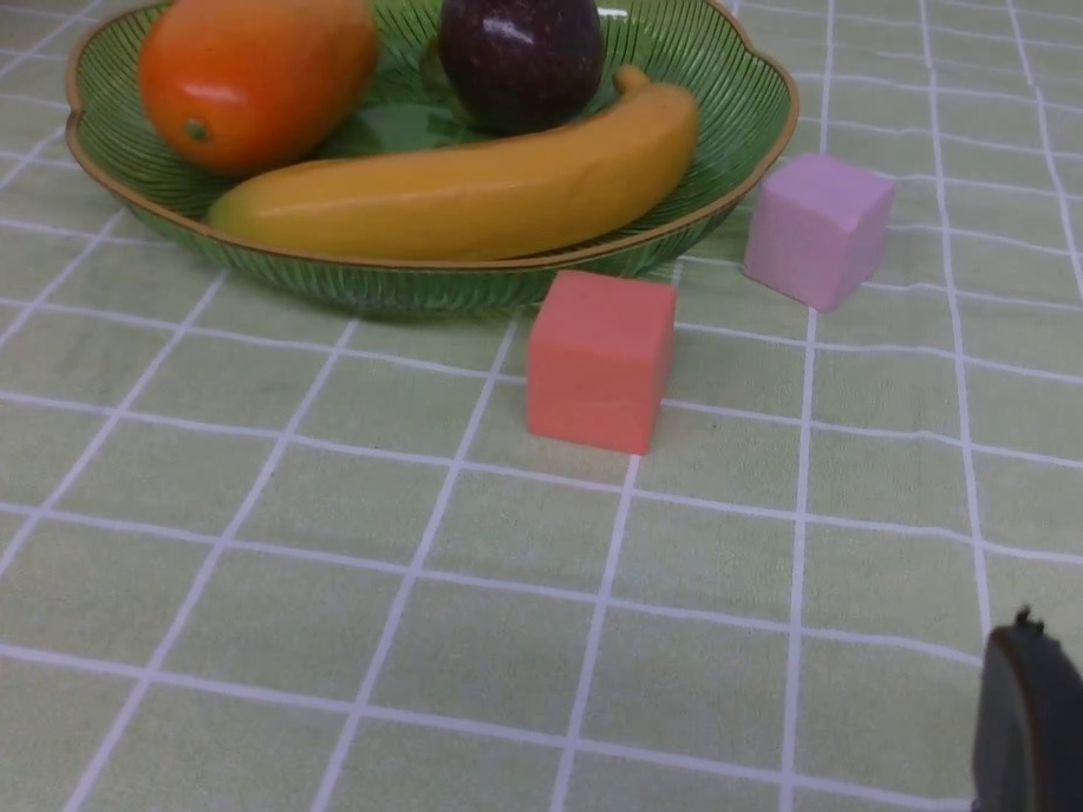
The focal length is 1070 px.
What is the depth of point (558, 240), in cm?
35.0
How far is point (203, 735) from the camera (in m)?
0.23
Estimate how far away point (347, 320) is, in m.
0.34
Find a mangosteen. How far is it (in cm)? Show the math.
Pixel: (520, 53)
Opposite edges: (439, 68), (602, 68)
Size in pixels = 602 - 439 = 163 px
Actual size ~ 5.9 cm
Distance from the camera = focal length * actual size / size in pixels = 1070 * 5.9 / 163 = 38.7 cm
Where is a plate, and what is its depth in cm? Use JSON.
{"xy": [443, 277], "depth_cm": 30.7}
